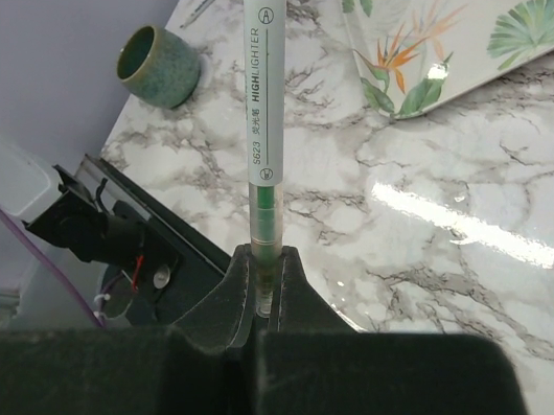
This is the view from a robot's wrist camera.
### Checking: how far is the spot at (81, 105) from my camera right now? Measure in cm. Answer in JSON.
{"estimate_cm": 72.8}

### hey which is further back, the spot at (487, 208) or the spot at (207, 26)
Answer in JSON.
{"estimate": "spot at (207, 26)"}

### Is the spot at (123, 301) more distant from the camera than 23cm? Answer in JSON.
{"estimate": true}

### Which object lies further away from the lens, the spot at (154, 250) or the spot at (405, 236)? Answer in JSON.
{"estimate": "spot at (154, 250)"}

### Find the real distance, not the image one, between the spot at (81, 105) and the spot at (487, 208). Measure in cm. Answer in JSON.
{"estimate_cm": 68.4}

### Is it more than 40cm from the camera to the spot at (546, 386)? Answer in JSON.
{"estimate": false}

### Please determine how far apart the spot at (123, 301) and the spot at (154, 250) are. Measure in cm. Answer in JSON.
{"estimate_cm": 8.8}

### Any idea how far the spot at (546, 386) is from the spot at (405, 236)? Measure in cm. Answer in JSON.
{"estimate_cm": 13.8}

